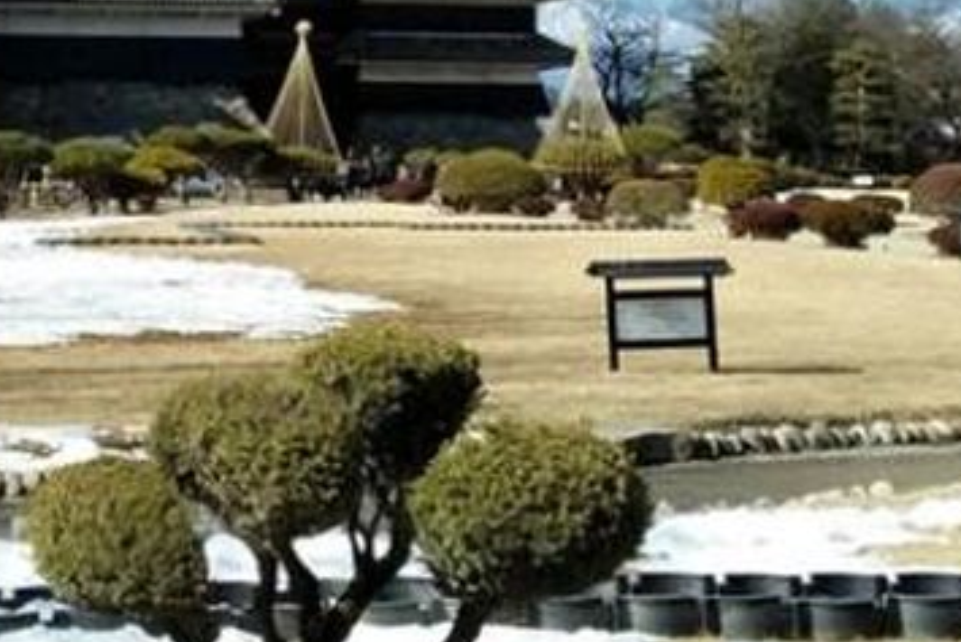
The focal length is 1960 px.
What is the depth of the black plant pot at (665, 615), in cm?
757.4
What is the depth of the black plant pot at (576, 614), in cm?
767.6
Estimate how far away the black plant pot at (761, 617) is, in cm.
752.3
